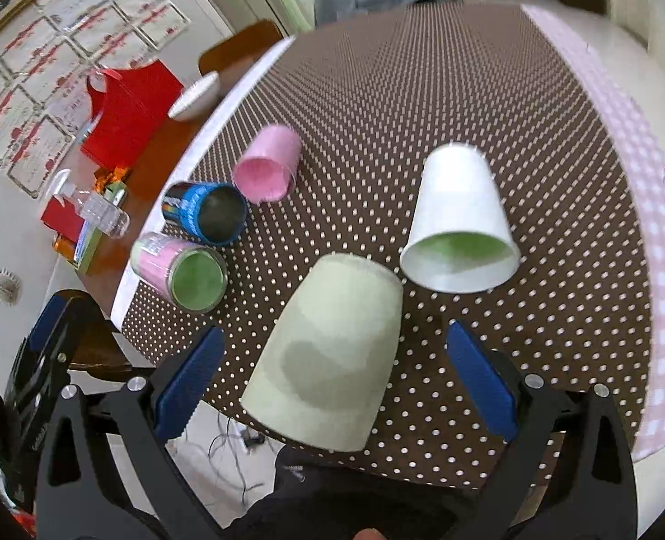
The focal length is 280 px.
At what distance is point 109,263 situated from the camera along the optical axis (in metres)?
0.46

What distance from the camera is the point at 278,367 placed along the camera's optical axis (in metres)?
0.14

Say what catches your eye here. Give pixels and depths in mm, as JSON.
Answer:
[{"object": "white cup", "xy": [458, 221], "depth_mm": 133}, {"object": "dotted worktop", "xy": [379, 81], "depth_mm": 320}, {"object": "pale green cup", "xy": [330, 356], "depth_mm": 133}]

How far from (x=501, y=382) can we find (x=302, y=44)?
2.463 ft

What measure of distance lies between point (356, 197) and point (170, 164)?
48.3 cm

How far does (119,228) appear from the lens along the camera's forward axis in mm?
476

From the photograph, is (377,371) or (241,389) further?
(241,389)

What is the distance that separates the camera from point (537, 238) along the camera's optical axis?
0.17m

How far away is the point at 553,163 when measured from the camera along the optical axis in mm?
179

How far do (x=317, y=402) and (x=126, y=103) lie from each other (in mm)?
1012

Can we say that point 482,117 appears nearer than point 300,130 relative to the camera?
Yes

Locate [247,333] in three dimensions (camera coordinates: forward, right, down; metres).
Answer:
(0.239, -0.076, 0.058)

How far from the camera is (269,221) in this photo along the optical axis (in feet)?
0.94

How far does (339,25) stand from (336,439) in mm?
795

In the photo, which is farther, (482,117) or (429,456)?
(482,117)

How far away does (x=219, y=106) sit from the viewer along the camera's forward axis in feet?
1.73

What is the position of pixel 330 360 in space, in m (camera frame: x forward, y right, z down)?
(0.132, -0.001, 0.045)

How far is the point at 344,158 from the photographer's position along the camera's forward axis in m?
0.28
